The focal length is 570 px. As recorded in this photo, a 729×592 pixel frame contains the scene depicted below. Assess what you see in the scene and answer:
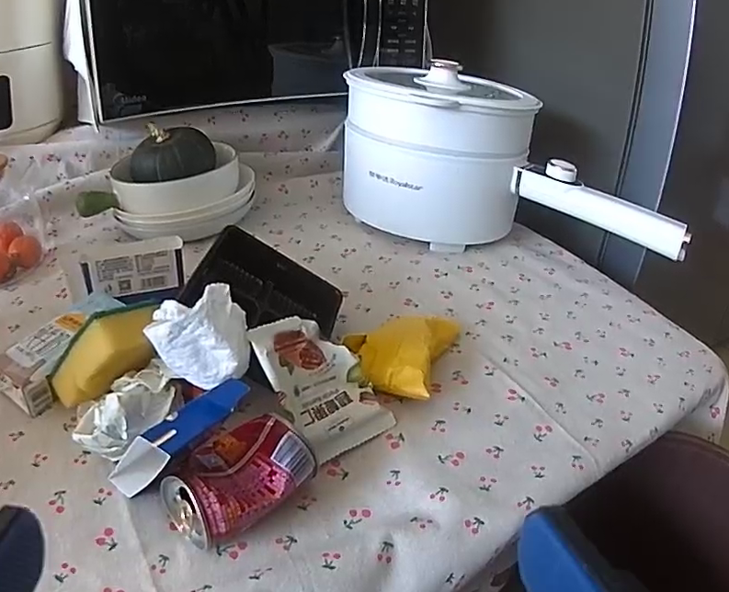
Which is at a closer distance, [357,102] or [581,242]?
[357,102]

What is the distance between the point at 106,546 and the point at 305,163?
2.035ft

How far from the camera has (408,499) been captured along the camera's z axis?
1.094ft

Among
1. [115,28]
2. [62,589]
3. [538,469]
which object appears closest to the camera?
[62,589]

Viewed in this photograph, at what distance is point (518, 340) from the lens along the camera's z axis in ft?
1.630

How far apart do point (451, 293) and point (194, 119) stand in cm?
40.3

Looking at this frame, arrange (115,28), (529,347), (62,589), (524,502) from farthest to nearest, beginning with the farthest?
(115,28), (529,347), (524,502), (62,589)

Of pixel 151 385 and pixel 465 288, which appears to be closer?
pixel 151 385

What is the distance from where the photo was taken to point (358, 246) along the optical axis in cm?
62.5

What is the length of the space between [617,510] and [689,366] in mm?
155

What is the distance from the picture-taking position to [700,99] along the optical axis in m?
0.602

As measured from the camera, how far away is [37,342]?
379 millimetres

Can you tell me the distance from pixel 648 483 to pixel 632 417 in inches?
4.11

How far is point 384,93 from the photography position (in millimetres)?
570

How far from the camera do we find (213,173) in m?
0.586

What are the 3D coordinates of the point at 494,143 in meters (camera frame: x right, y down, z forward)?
(0.142, -0.164, 0.584)

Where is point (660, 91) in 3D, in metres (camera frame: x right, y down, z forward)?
(0.379, -0.261, 0.611)

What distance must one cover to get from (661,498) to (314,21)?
0.678 meters

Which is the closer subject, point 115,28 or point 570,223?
point 115,28

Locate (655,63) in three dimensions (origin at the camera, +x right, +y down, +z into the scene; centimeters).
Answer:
(37.4, -29.5, 60.3)

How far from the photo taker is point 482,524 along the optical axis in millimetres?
316

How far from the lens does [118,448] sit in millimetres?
325

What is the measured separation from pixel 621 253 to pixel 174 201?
0.585 meters
